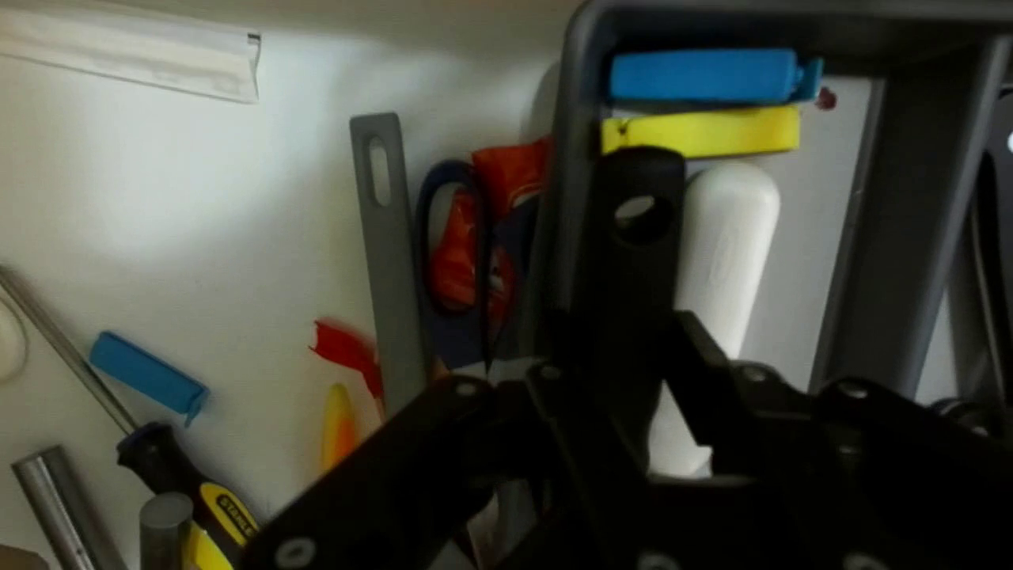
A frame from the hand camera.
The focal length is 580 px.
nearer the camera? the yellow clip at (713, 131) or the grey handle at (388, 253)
yellow clip

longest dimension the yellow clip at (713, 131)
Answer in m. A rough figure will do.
0.06

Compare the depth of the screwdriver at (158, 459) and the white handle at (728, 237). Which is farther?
screwdriver

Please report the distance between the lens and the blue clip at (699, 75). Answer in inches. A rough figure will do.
7

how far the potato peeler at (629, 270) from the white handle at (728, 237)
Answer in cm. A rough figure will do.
5

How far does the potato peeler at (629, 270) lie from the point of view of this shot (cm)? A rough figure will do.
15

